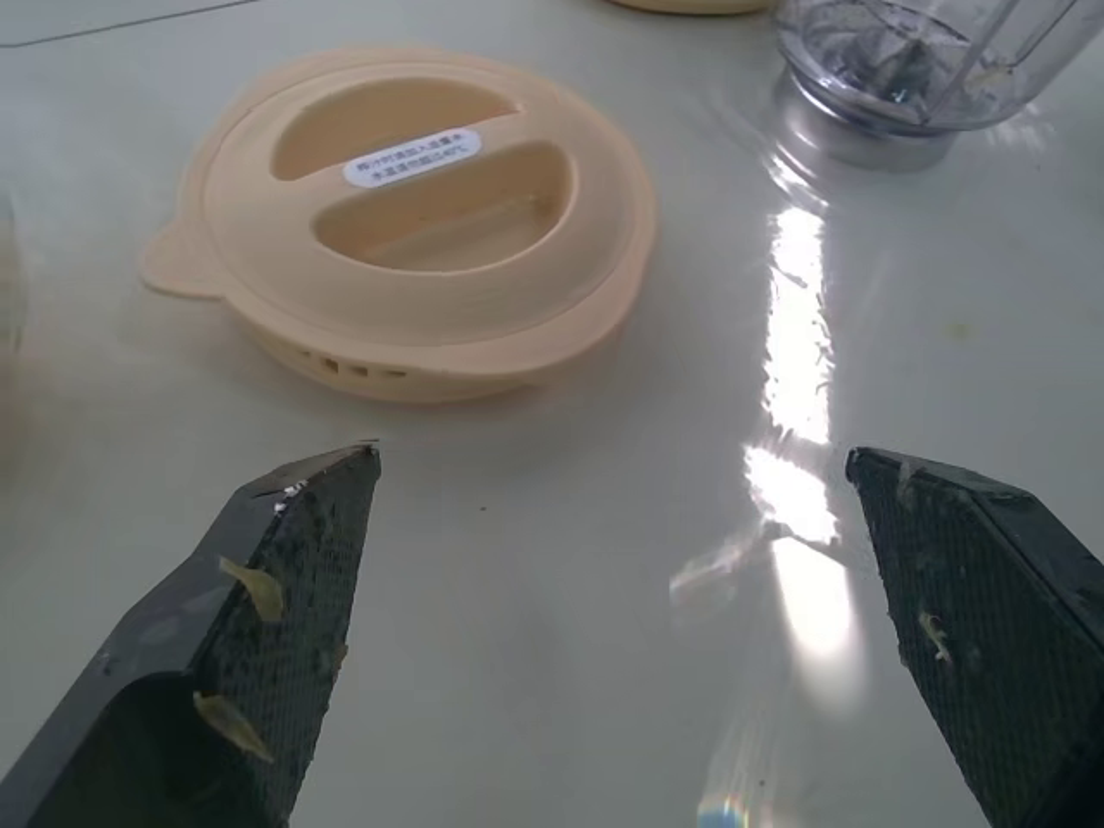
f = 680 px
Determine the physical width of the lid at 404,211.

12.8 centimetres

Which one's nearer, the blender jar at 909,68 or the lid at 404,211?

the lid

